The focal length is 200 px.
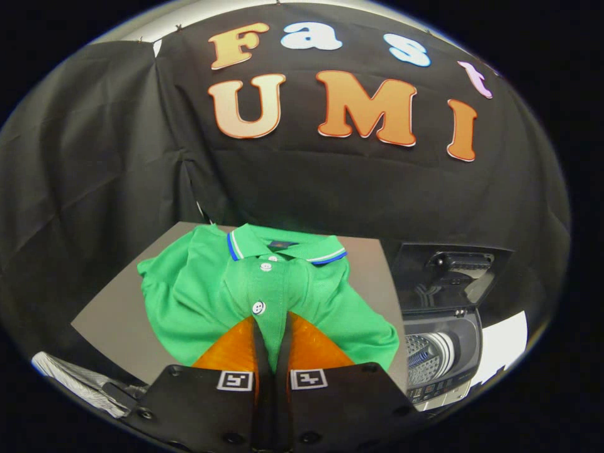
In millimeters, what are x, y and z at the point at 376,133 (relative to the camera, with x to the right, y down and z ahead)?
(297, -404, 656)

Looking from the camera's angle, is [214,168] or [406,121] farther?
[214,168]

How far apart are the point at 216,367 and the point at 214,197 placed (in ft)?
3.106

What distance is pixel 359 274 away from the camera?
0.277 m

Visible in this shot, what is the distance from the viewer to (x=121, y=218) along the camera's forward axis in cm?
50.6

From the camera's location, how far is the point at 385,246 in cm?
91.7

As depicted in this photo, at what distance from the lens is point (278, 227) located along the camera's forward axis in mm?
972

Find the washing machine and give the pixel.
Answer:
[441,352]

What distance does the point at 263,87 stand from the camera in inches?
22.57

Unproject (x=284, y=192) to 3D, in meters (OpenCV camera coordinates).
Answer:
(-0.072, -0.165, 0.855)

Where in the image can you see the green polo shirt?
(268, 296)

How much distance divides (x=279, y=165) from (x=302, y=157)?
0.338 ft

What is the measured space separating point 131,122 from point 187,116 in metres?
0.262

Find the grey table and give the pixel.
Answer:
(116, 321)

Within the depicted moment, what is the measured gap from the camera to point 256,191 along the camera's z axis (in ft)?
2.848

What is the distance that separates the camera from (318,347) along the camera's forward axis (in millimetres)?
92

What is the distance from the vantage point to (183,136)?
0.676 meters

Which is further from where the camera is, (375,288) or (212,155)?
(212,155)

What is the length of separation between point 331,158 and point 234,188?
17.74 inches

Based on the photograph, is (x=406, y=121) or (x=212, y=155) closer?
(x=406, y=121)
